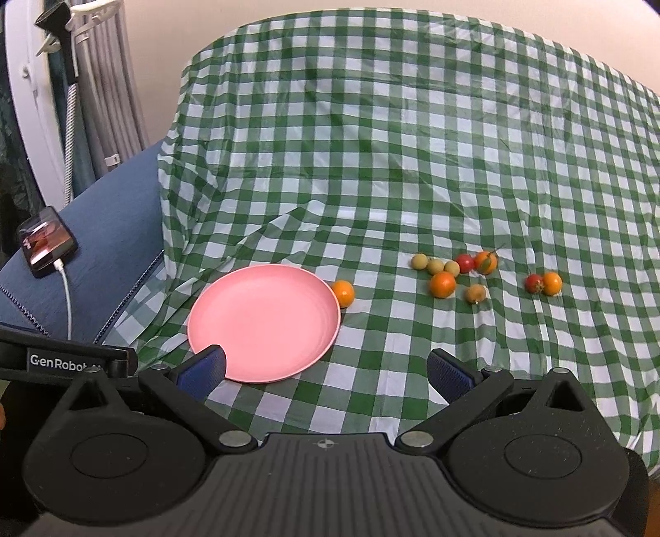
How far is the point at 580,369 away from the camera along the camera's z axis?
0.302 meters

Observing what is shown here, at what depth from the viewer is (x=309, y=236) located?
0.543 meters

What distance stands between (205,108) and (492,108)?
0.638 m

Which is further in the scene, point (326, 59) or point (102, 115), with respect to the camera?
point (102, 115)

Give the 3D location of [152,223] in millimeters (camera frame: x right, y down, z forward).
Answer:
(-282, -86, 437)

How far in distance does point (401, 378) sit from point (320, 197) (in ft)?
1.338

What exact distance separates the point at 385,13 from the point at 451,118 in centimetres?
29.1

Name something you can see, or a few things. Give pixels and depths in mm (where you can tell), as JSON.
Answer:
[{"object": "blue cushioned armrest", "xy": [103, 231], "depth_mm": 350}, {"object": "charging phone", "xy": [47, 242]}, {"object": "empty pink plate", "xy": [264, 322], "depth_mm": 399}]

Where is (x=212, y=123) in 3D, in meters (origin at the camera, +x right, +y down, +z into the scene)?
(-0.253, -0.335, 0.585)

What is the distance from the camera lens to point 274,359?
1.170 feet

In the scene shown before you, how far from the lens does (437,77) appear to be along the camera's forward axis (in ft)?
1.765

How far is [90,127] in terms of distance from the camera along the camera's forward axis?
2.019 feet

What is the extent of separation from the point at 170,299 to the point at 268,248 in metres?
0.192

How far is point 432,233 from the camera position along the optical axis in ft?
1.779

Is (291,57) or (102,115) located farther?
(102,115)

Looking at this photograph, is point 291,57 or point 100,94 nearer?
point 291,57

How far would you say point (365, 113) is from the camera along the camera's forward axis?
22.73 inches

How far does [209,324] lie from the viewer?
38.9cm
